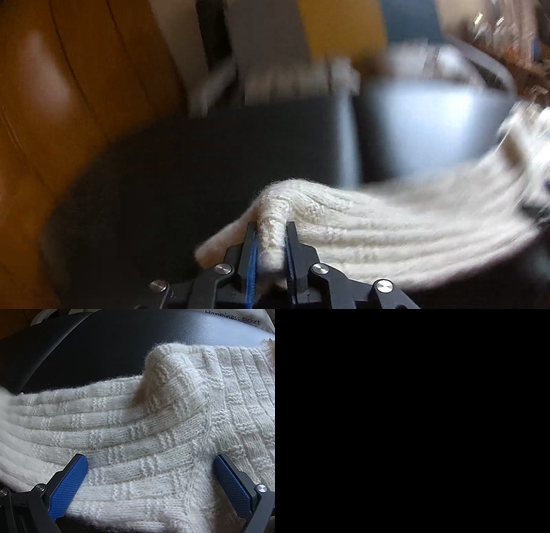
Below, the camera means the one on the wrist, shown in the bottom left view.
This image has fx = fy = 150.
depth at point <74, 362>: 215 mm.
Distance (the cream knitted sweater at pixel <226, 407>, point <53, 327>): 459 mm.
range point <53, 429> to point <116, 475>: 80 mm.
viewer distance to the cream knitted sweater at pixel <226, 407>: 109 mm.
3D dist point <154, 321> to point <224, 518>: 299 mm.
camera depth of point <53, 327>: 328 mm.
